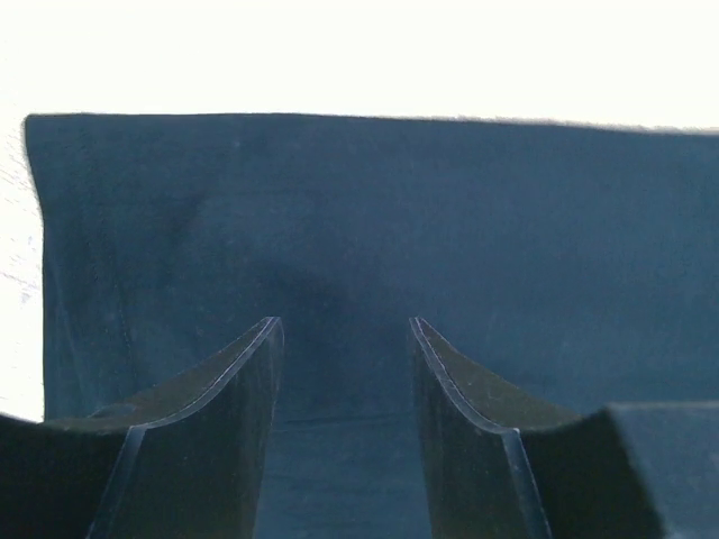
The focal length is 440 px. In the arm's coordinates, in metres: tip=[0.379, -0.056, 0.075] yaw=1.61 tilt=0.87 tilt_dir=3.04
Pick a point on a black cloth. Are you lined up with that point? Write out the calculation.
Black cloth: at (553, 246)
Spot straight below the gripper: (332, 316)
Offset right in the image: about 0.108 m
Offset up in the image: about 0.031 m
Image right, in the arm's axes = (cos(yaw), sin(yaw)) = (cos(1.61), sin(1.61)) = (-0.039, 0.999)
Image up, in the arm's axes = (-sin(yaw), cos(yaw)) = (-0.999, -0.039)
Move = offset right * image right + offset up * image up = 0.108 * (-0.039, 0.999) + 0.031 * (-0.999, -0.039) = (-0.035, 0.107) m
Target = tip + move = (0.379, -0.056) + (-0.035, 0.107) = (0.344, 0.051) m
Distance to move = sqrt((-0.035)^2 + 0.107^2) = 0.113 m
Lined up (within 0.02 m)? 0.113 >= 0.02, so no
